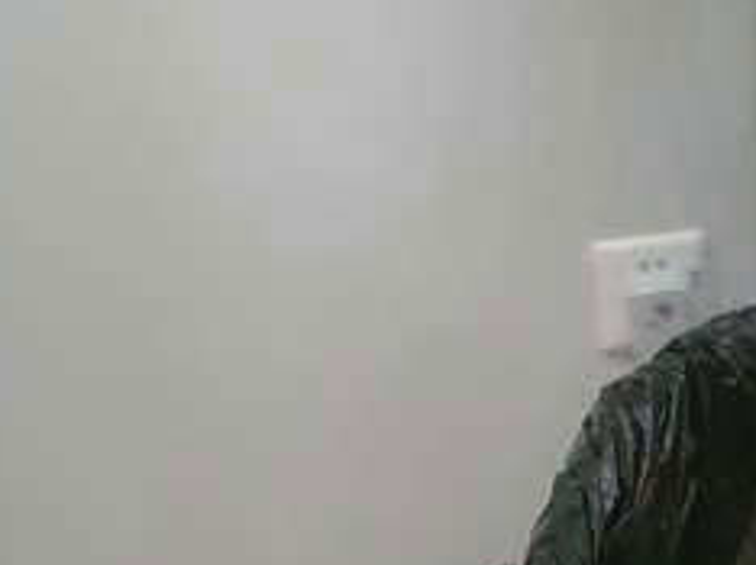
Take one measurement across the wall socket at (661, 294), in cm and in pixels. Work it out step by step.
Physical size: about 7.8 cm
Edges: (596, 300), (702, 291)
Size in pixels = sqrt((702 - 596)^2 + (300 - 291)^2) = 106 px
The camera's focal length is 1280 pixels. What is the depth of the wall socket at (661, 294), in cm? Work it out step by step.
Depth = focal length * physical size / size in pixels = 1280 * 7.8 / 106 = 94.2 cm
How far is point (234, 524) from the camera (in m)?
0.97
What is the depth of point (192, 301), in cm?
93.5
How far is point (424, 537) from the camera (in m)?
0.98
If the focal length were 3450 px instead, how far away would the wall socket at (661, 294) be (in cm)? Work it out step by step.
Depth = focal length * physical size / size in pixels = 3450 * 7.8 / 106 = 253.9 cm
